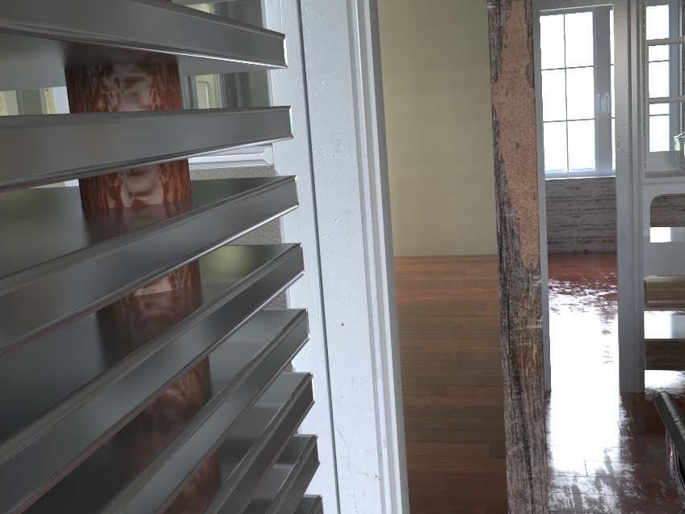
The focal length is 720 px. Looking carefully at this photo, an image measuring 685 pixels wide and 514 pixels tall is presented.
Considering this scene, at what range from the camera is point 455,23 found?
7.39m

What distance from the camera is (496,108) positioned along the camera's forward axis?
111cm

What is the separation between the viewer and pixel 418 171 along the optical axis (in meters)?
7.82

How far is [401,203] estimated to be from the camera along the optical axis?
794 cm

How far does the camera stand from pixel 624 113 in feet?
12.2

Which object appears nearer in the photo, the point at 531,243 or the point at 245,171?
the point at 531,243

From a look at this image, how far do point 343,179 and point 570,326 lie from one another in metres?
4.17

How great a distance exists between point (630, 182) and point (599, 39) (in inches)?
159

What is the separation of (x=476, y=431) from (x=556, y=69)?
16.1ft

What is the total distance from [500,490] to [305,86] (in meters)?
2.30

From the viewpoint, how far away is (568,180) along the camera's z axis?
7.47 metres

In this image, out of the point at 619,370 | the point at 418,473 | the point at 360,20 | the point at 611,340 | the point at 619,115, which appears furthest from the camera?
the point at 611,340

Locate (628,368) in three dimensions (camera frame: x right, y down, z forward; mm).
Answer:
(1607, 624, 4012)

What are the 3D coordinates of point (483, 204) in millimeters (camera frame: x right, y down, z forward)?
(1538, -568, 7734)

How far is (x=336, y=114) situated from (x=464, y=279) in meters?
5.55

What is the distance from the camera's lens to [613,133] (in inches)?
291

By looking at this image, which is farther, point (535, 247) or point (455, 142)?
point (455, 142)

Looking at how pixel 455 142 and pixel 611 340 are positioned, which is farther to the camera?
pixel 455 142

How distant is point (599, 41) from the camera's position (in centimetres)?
721

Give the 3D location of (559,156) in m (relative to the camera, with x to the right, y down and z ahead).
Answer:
(2.33, -1.08, 7.57)

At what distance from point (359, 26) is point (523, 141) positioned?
0.48 metres

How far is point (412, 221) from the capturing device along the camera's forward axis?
796cm

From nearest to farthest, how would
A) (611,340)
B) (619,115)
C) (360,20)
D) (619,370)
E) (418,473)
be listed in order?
(360,20) < (418,473) < (619,115) < (619,370) < (611,340)
